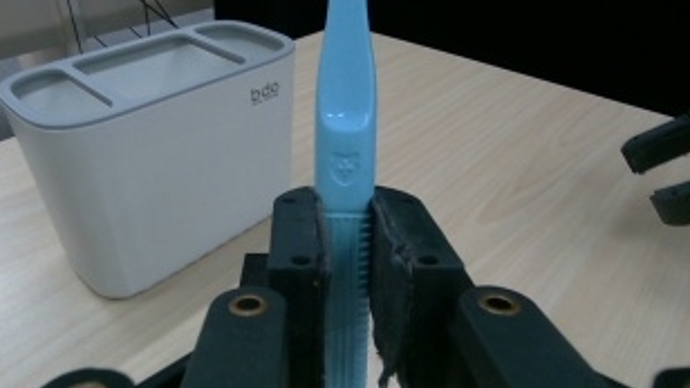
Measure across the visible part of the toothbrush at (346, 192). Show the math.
Actual size ≈ 1.1 cm
Endpoints: (316, 192), (372, 193)
Size in pixels = √((372 − 316)² + (193 − 192)²) = 56 px
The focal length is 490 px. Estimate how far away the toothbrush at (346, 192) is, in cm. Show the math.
Distance from the camera = focal length × actual size ÷ size in pixels = 490 × 1.1 ÷ 56 = 9.6 cm
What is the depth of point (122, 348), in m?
0.24
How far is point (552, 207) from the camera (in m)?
0.34
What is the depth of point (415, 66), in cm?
53.7
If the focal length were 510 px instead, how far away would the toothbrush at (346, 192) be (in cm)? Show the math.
Distance from the camera = focal length × actual size ÷ size in pixels = 510 × 1.1 ÷ 56 = 10.0 cm
